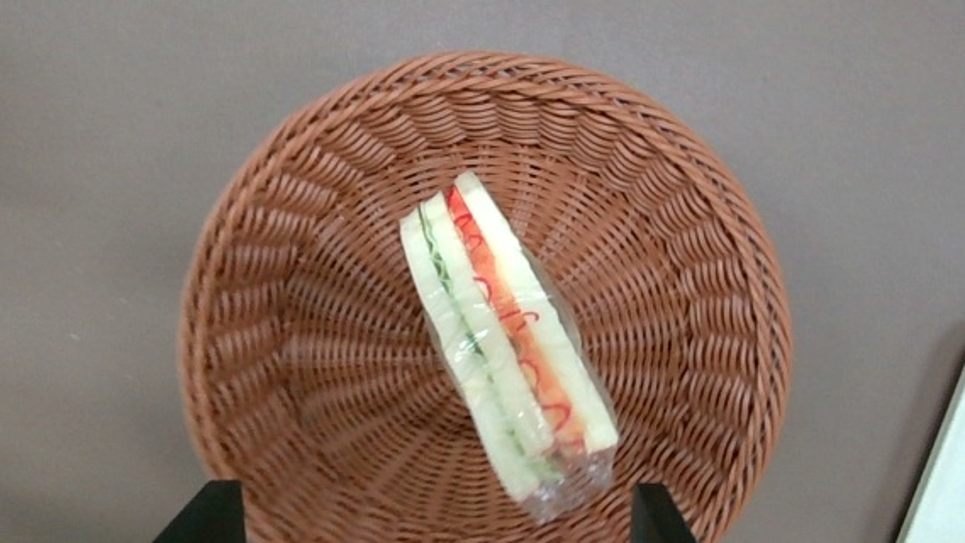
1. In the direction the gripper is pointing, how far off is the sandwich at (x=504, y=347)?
Estimated 103 mm.
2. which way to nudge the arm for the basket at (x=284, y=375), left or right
left
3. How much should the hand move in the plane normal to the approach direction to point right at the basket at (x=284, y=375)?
Shift 100 mm to the left and 31 mm down.
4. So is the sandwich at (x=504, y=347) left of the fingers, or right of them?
Right!
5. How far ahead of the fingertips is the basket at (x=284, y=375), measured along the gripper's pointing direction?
About 194 mm.
